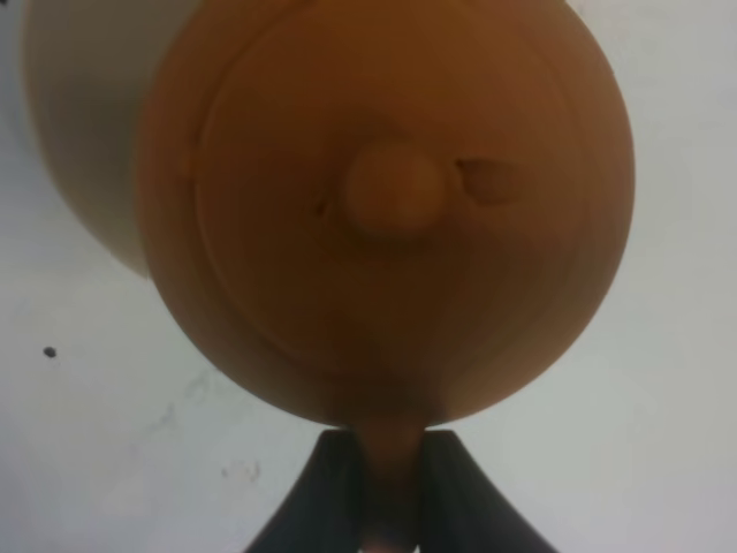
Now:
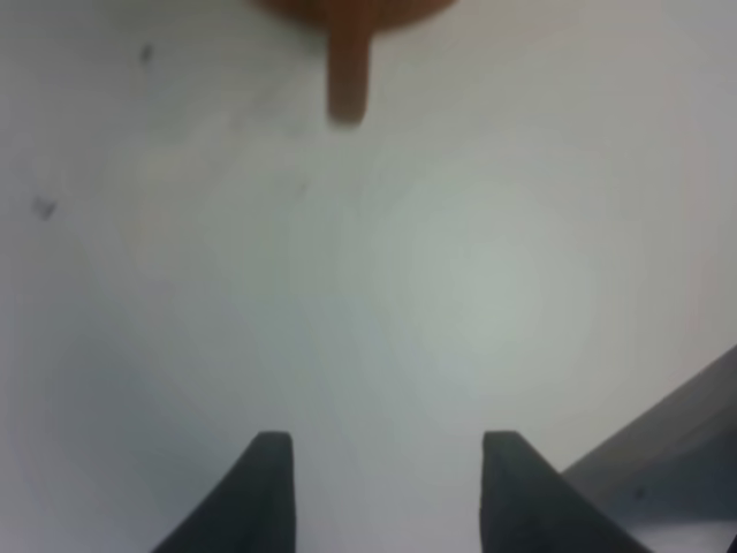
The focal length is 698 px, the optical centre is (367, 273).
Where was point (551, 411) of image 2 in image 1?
out of view
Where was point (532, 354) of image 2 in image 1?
out of view
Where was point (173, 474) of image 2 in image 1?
out of view
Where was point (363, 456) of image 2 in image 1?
out of view
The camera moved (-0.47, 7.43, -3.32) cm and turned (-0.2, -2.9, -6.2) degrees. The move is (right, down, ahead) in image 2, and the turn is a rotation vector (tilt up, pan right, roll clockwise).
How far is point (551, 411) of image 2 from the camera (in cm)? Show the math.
Match in image 1: out of view, so can't triangulate
Estimated depth ≈ 28.9 cm
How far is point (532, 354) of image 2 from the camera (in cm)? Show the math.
Match in image 1: out of view, so can't triangulate
Estimated depth ≈ 27.8 cm
